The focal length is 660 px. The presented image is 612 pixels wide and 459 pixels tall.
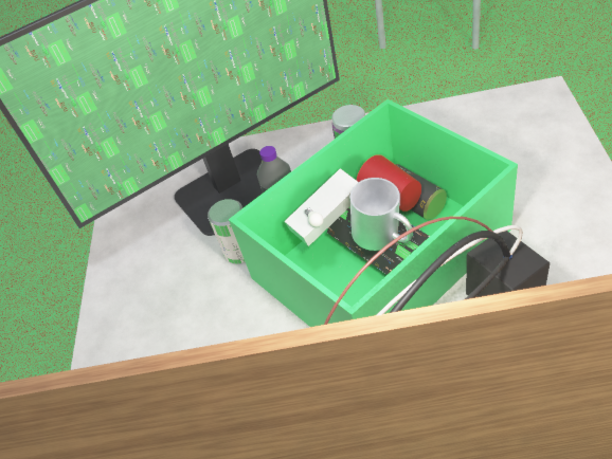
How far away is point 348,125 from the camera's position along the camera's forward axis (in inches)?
51.55

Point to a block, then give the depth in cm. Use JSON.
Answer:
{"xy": [323, 204], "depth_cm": 118.3}

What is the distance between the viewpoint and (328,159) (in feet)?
4.031

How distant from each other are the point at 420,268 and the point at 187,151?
0.527m

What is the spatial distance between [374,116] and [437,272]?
342mm

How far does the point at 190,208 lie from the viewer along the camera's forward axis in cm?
140.3

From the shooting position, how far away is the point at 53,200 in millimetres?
2486

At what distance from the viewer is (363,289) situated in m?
1.196

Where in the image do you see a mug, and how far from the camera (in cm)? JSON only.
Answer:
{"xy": [379, 224], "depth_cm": 106.8}

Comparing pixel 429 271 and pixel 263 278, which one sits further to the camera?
pixel 263 278

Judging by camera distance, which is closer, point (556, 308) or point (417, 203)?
point (556, 308)

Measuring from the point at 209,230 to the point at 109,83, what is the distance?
1.185ft

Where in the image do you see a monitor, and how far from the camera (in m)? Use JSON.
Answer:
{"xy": [167, 73], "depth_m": 1.175}

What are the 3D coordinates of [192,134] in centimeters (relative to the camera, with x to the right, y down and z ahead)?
(-21.8, -18.1, 127.9)

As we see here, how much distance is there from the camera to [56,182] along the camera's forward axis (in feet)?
3.837

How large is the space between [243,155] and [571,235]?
28.08 inches

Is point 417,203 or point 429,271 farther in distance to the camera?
point 417,203

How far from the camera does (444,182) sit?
128.7cm

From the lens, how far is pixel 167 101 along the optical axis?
3.956ft

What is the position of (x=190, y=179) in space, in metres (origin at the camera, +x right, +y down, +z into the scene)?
(-0.257, -0.112, 1.480)
